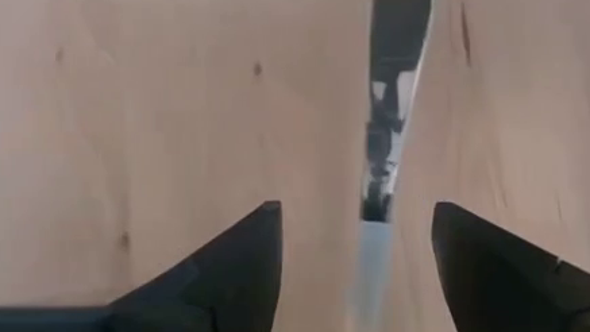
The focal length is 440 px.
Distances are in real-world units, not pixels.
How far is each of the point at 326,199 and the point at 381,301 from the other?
37 millimetres

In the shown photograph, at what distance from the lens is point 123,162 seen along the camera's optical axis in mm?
140

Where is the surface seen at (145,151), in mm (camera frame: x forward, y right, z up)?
(141, -47, 5)

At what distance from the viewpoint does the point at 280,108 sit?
0.491 ft

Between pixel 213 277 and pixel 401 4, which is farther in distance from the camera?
pixel 401 4

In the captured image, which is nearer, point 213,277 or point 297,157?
point 213,277

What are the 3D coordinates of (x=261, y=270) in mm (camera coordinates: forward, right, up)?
(92, -7, -22)

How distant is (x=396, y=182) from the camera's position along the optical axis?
0.488 ft

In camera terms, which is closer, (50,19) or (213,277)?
(213,277)

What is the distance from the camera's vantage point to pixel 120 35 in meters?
0.15

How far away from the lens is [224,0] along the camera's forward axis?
15.5 cm

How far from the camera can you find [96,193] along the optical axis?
0.450ft

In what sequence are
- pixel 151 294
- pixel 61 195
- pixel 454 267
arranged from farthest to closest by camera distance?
pixel 61 195 > pixel 454 267 > pixel 151 294

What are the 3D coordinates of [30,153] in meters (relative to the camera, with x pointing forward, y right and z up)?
(0.137, -0.081, 0.004)

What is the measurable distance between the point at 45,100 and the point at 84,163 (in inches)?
0.96

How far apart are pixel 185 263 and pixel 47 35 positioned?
0.11 m

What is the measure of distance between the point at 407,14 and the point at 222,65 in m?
0.07

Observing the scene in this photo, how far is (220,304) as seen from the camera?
67mm

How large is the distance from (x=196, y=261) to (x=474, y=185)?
11.0 cm

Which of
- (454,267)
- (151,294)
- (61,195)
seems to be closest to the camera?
(151,294)

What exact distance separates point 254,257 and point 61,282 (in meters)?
0.08

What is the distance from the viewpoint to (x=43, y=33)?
0.475ft

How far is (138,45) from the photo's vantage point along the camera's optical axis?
0.485 feet
